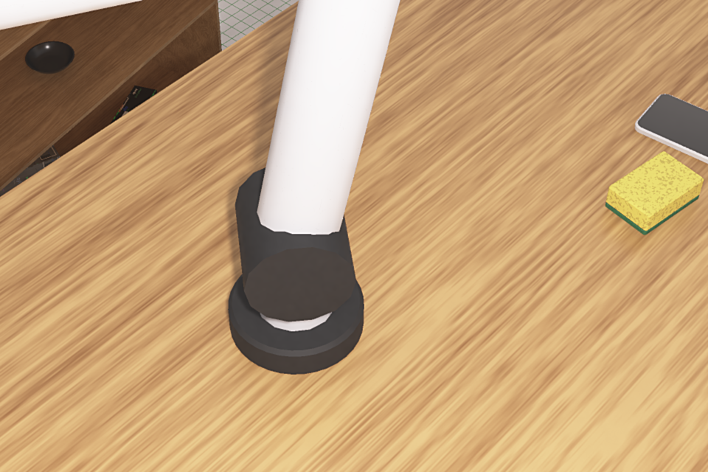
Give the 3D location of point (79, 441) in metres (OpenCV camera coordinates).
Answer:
(-0.246, 0.184, 1.175)

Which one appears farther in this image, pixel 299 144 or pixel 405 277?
pixel 405 277

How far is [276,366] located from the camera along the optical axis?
3.996 ft

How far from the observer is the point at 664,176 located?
1.37 metres

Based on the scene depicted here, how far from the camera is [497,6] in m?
1.62

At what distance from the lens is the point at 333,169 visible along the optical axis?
1.08 m

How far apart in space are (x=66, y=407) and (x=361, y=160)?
1.406 feet

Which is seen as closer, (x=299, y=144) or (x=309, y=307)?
(x=299, y=144)

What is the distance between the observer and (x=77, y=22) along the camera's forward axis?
2.39m

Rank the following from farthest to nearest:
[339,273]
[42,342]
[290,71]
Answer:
1. [42,342]
2. [339,273]
3. [290,71]

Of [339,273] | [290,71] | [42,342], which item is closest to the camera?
[290,71]

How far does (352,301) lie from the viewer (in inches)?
49.03

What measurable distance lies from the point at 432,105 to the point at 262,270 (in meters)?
0.44

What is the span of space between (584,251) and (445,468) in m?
0.30

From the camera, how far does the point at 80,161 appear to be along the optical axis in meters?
1.42

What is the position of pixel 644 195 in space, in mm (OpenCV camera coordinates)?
(300, -42, 1354)

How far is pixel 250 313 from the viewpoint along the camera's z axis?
4.047 ft

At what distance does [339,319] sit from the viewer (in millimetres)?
1230

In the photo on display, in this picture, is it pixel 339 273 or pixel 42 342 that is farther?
pixel 42 342

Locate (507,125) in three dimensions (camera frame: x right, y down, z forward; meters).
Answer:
(0.172, -0.125, 1.471)

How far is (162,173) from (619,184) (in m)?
0.48

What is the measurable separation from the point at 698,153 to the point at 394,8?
571 millimetres

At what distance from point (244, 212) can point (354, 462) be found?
0.24 m
